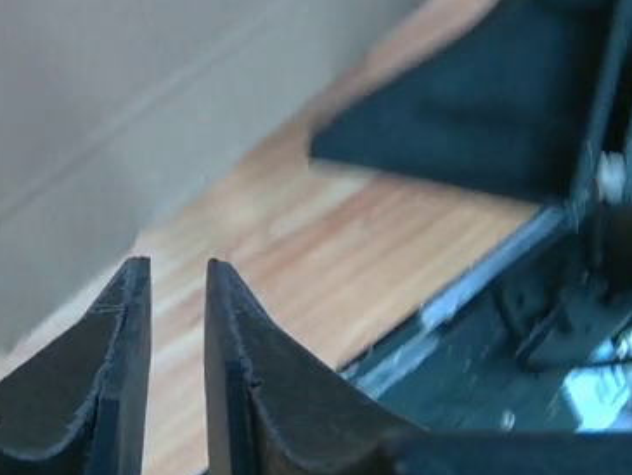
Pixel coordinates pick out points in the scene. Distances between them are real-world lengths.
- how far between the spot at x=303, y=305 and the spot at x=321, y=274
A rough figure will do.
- 18 millimeters.
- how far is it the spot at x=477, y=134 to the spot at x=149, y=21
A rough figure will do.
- 105 millimeters.
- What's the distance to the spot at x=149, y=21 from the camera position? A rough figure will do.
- 225 millimeters.
